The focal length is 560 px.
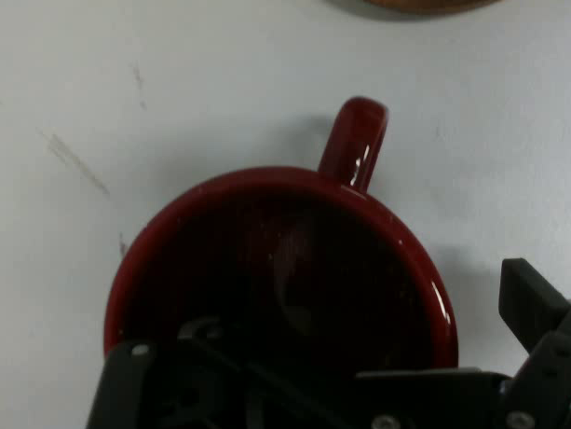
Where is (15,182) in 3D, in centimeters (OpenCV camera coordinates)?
(-12.9, -1.5, 27.0)

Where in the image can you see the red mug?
(281,273)

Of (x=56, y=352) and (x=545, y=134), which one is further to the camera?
(x=56, y=352)

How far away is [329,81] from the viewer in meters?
0.244

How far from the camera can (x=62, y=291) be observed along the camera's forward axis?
0.265 meters

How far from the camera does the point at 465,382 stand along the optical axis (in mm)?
111

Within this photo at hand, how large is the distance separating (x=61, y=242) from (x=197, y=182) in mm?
72

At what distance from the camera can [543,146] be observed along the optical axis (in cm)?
22.8

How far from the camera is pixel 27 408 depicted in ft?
0.880

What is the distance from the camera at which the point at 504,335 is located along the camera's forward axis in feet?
0.757

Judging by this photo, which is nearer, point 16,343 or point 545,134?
point 545,134

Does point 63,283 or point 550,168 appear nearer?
point 550,168

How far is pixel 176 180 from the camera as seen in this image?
0.836 ft

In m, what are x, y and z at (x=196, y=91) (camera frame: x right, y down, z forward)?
(-0.040, -0.055, 0.254)

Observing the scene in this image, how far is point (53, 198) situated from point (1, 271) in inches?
1.74

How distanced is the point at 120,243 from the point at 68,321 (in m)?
0.045

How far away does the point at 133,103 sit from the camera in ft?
0.851

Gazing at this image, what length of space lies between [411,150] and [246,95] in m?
0.076
